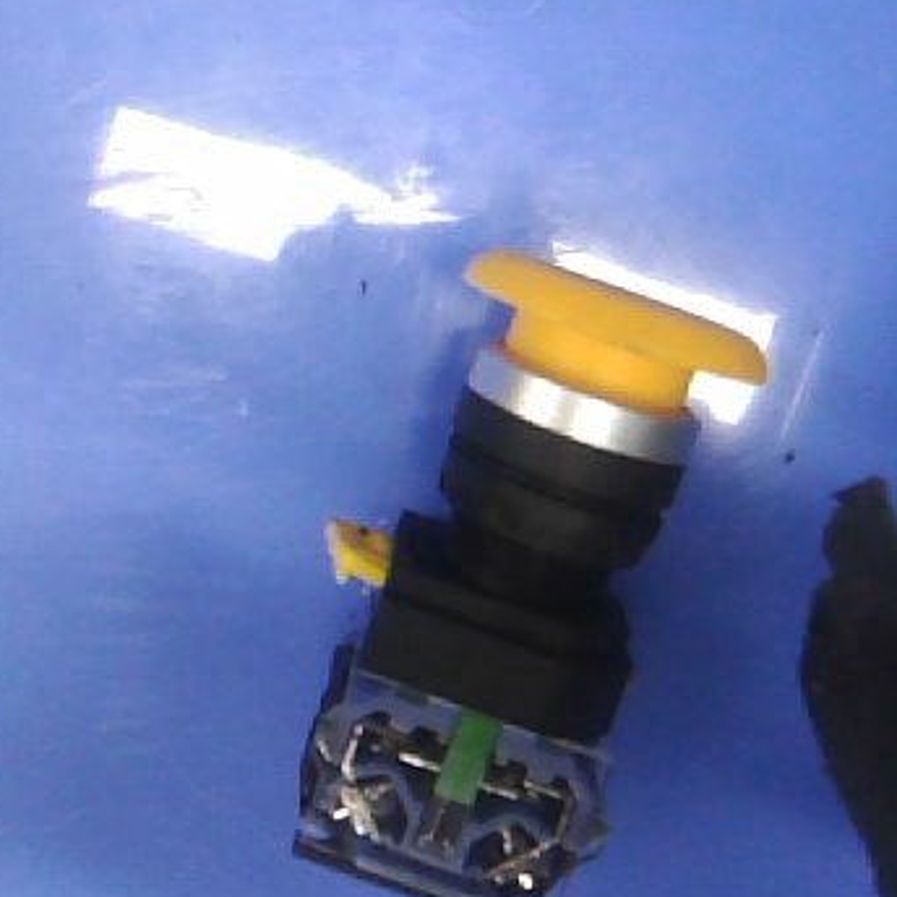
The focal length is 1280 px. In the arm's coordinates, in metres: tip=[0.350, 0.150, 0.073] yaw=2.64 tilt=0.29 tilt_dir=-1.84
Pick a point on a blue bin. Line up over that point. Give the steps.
Blue bin: at (14, 408)
Where the gripper would land: (392, 583)
Error right in the picture ≈ -0.055 m
Error up in the picture ≈ 0.018 m
Picture right, in the arm's axes = (cos(yaw), sin(yaw)) = (cos(2.64), sin(2.64)) = (-0.877, 0.481)
Picture up, in the arm's axes = (-sin(yaw), cos(yaw)) = (-0.481, -0.877)
Move = error right * picture right + error up * picture up = -0.055 * (-0.877, 0.481) + 0.018 * (-0.481, -0.877) = (0.040, -0.042) m
Target = tip + move = (0.350, 0.150) + (0.040, -0.042) = (0.390, 0.108) m
Distance to move = sqrt(0.040^2 + (-0.042)^2) = 0.058 m
Lined up before the move (within 0.02 m)? 0.058 >= 0.02, so no
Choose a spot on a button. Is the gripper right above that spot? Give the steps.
Button: at (522, 585)
Where the gripper would land: (392, 583)
Error right in the picture ≈ 0.017 m
Error up in the picture ≈ 0.000 m
Picture right, in the arm's axes = (cos(yaw), sin(yaw)) = (cos(2.64), sin(2.64)) = (-0.877, 0.481)
Picture up, in the arm's axes = (-sin(yaw), cos(yaw)) = (-0.481, -0.877)
Move = error right * picture right + error up * picture up = 0.017 * (-0.877, 0.481) + 0.000 * (-0.481, -0.877) = (-0.015, 0.008) m
Target = tip + move = (0.350, 0.150) + (-0.015, 0.008) = (0.335, 0.158) m
Distance to move = sqrt((-0.015)^2 + 0.008^2) = 0.017 m
Lined up (within 0.02 m)? 0.017 < 0.02, so yes
